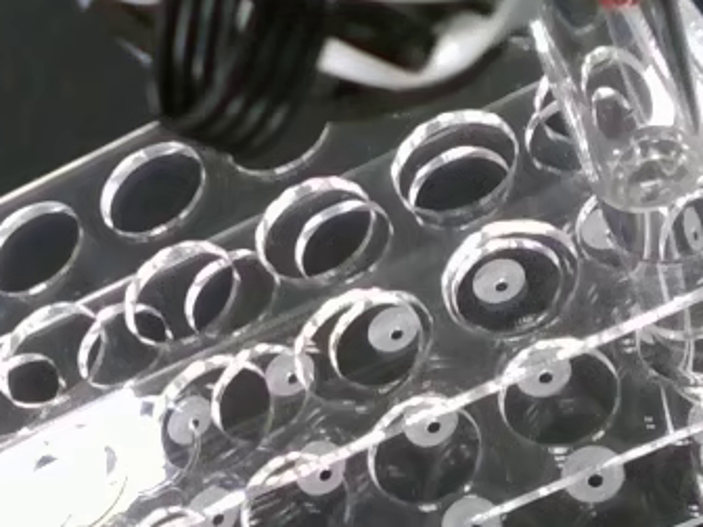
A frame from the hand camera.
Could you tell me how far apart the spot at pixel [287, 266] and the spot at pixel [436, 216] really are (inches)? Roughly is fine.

About 1 inch

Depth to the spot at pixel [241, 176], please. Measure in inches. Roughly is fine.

About 9 inches

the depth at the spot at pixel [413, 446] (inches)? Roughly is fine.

About 9 inches

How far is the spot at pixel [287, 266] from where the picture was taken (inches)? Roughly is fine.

About 8 inches

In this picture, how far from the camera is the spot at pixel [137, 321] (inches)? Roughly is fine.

About 8 inches

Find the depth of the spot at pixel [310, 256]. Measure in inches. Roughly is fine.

About 9 inches

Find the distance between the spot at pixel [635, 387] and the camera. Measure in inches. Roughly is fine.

About 8 inches

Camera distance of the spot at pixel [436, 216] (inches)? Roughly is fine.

About 8 inches

